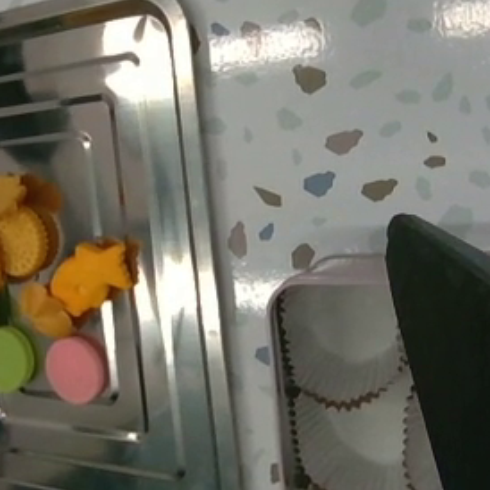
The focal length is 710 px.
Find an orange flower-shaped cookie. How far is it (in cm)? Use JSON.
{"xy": [93, 270], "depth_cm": 43.5}
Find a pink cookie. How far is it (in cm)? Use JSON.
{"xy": [77, 367], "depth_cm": 45.6}
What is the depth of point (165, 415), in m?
0.434
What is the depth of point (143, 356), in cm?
43.9
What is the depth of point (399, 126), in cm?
35.5
